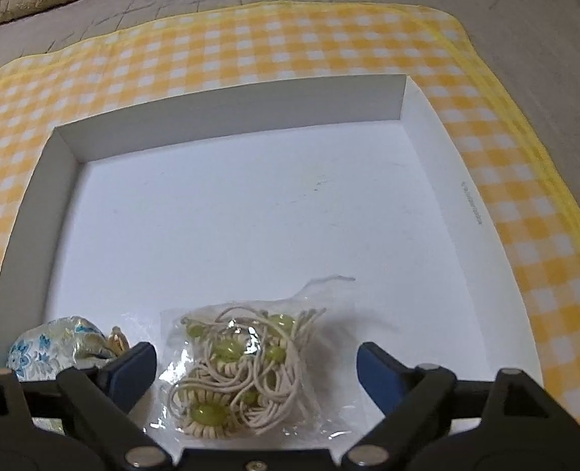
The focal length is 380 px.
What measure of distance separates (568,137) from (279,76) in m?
0.321

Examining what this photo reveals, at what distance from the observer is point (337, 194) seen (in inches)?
11.08

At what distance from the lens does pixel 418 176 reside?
0.288 m

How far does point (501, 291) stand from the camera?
194 millimetres

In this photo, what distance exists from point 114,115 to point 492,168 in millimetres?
326

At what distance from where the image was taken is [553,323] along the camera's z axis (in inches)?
8.50

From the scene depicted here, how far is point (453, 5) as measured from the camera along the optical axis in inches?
18.68

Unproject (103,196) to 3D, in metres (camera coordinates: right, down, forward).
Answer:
(-0.157, -0.035, 0.293)

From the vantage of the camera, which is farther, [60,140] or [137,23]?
[137,23]

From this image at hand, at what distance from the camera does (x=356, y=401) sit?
0.650 feet

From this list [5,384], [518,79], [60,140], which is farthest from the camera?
[518,79]

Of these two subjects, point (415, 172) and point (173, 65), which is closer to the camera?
point (415, 172)

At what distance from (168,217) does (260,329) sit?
0.132 metres

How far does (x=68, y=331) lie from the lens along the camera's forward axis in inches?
7.23

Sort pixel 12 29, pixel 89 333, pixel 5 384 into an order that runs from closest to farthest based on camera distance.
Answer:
pixel 5 384 < pixel 89 333 < pixel 12 29

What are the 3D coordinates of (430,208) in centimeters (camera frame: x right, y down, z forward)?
(10.6, -2.1, 27.2)

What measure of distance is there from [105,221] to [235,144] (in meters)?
0.125

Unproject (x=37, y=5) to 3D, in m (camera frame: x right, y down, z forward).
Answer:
(-0.533, -0.514, 0.575)

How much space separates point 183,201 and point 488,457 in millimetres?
269

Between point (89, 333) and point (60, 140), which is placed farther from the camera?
point (60, 140)

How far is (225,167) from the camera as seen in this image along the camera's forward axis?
0.300m

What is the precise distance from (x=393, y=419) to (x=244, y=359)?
12.6 centimetres

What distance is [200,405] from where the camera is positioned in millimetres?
176
